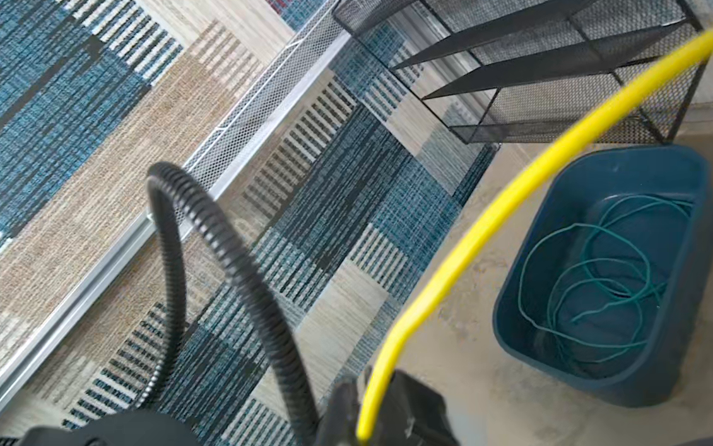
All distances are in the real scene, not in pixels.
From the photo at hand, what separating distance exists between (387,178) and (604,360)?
43.4cm

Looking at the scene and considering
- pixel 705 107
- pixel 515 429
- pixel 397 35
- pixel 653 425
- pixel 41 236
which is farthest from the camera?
pixel 397 35

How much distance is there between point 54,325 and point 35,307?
0.128ft

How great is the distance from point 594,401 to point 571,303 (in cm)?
9.8

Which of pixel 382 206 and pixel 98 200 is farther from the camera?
pixel 382 206

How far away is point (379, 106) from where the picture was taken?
0.742 metres

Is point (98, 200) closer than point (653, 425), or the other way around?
point (653, 425)

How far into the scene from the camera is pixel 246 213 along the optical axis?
0.679m

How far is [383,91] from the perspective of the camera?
2.438 feet

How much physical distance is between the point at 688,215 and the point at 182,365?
67.6 cm

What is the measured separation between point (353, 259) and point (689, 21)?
55.2 cm

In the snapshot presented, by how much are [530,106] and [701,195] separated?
0.342 meters

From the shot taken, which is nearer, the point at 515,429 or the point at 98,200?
the point at 515,429

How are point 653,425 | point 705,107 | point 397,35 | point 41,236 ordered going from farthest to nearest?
point 397,35 > point 41,236 > point 705,107 > point 653,425

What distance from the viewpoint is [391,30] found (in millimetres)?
736

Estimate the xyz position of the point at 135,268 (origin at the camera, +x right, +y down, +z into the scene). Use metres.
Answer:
(-0.317, 0.057, 0.630)

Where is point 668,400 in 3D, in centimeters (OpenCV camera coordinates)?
(26.0, 13.5, 37.4)

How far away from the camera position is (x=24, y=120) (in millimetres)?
548

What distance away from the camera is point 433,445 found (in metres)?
0.161

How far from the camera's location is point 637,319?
42.1cm

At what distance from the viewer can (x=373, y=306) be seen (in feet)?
2.583

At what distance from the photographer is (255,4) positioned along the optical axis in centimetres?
63.9

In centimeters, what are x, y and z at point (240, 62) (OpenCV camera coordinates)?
(-18.1, -23.6, 64.4)
